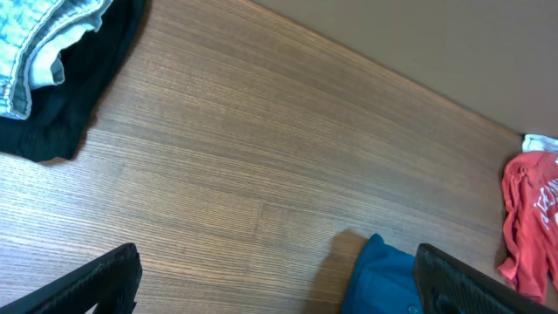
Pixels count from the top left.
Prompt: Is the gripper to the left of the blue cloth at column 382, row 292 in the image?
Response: yes

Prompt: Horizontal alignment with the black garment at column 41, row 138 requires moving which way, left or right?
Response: left

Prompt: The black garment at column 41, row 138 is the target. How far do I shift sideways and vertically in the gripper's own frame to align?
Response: left: 224 millimeters, down: 27 millimeters

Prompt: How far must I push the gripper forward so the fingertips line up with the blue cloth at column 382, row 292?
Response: around 166 millimeters

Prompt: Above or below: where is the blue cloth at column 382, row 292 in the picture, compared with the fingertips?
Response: below

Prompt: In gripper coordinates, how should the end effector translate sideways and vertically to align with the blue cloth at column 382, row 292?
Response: right: 127 millimeters, down: 228 millimeters

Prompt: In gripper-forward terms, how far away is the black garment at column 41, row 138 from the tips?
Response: around 173 millimeters

